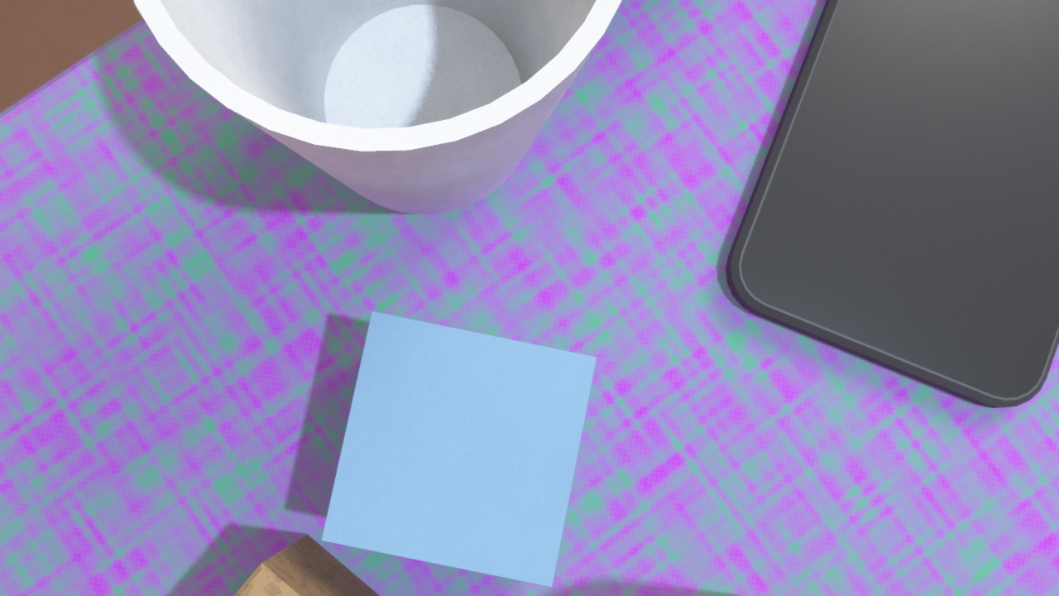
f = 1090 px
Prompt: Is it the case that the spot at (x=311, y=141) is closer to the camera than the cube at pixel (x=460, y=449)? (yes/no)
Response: Yes.

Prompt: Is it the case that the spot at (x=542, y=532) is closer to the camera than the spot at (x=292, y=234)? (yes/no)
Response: Yes.

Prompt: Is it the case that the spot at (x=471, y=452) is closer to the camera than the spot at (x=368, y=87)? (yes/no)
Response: Yes.

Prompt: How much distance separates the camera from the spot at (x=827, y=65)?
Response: 23.9 cm.

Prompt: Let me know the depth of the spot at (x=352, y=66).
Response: 23.9 cm.

